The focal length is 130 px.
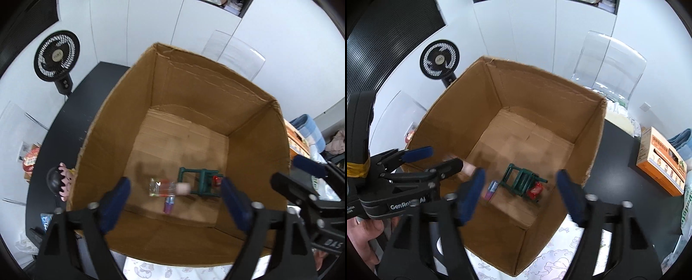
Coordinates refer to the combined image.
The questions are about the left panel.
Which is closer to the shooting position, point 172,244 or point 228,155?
point 172,244

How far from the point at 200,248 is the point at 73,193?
17.8 cm

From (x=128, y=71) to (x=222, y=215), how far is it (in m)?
0.36

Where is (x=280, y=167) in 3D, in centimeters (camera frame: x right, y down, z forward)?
(18.2, 4.2, 17.3)

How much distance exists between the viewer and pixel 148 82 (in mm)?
252

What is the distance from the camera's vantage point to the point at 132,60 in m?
1.13

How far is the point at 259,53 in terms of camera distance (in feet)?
2.06

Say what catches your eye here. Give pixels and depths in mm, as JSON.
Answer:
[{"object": "open cardboard box", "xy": [120, 120], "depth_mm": 187}, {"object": "small purple tube", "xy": [169, 204], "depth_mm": 284}, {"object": "pink cap", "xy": [183, 188], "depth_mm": 278}]

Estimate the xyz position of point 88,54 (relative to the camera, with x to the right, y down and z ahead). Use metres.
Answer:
(-0.949, -0.969, 0.970)

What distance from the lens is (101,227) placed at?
0.202 ft

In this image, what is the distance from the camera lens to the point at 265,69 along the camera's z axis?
0.83m

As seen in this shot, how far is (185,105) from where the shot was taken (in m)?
0.34

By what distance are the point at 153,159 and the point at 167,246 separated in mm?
218

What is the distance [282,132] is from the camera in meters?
0.19

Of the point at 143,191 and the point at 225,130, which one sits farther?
the point at 225,130

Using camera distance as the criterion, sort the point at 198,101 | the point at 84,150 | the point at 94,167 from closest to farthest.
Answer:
the point at 84,150 < the point at 94,167 < the point at 198,101

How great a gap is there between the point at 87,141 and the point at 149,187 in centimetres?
22.1

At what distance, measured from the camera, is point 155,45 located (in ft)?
0.60
